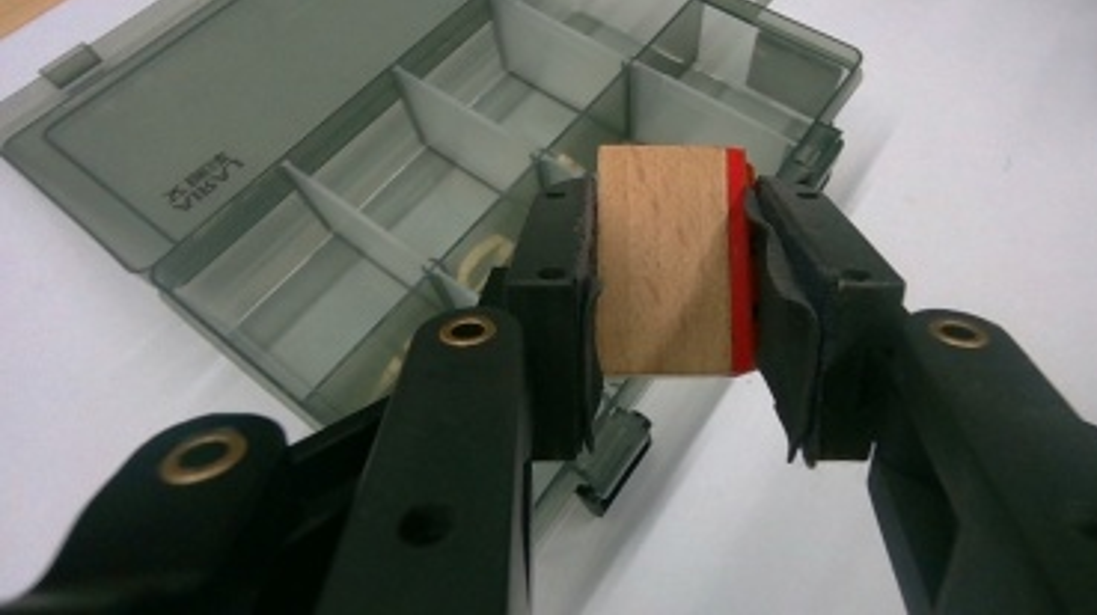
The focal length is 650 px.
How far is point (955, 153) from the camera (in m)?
0.252
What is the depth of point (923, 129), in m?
0.257
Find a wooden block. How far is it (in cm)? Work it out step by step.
Position in the image: (670, 227)
Edges: (674, 147), (674, 372)
Apparent span = 372 - 147 = 225 px
True span ≈ 3.2 cm
Distance = focal length · true span / apparent span = 650 · 3.2 / 225 = 9.2 cm
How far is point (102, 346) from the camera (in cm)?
21.3
